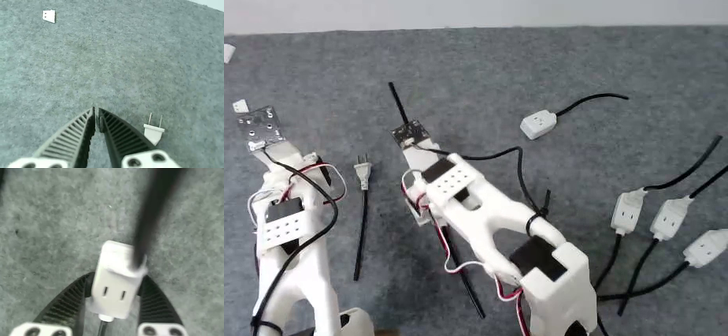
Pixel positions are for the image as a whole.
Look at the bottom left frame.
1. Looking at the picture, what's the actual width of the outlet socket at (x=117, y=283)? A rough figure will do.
Roughly 0.03 metres
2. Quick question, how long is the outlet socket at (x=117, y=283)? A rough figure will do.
Roughly 0.06 metres
